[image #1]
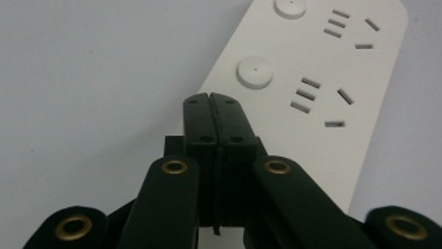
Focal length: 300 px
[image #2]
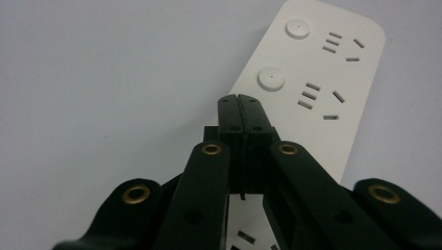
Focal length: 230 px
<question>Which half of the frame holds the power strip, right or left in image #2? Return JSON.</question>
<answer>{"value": "right"}</answer>
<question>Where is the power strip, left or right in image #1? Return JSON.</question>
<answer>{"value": "right"}</answer>
